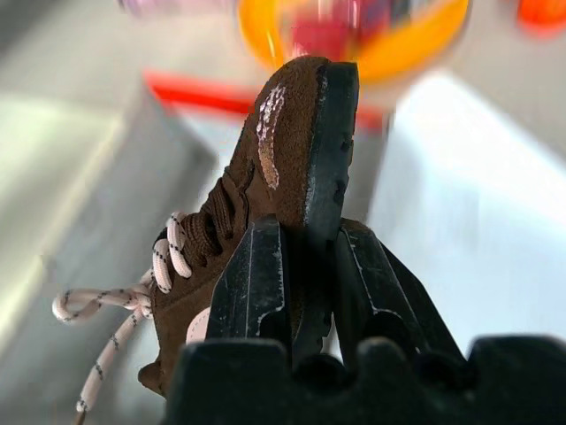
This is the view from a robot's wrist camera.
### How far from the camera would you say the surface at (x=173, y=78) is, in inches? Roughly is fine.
Maybe 12 inches.

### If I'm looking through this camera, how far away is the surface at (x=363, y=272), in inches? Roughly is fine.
Estimated at 3 inches.

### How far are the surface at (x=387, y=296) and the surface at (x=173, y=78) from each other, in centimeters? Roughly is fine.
It comes to 29 centimeters.

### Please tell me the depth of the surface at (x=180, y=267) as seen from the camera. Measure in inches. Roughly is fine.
5 inches.

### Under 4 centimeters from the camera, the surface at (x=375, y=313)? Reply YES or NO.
NO

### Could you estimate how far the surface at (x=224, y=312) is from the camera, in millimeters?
About 64 millimeters.

